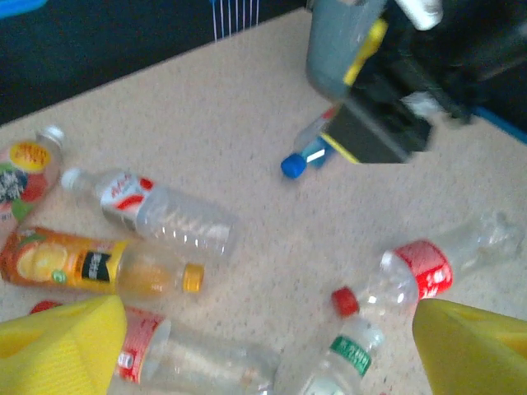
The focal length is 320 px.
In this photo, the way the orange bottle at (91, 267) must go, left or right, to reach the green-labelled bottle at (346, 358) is right.
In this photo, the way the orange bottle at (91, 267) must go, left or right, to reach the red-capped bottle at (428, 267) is right.
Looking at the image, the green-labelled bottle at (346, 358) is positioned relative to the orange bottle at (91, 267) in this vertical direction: down.
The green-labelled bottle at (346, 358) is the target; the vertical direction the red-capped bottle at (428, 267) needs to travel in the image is down.
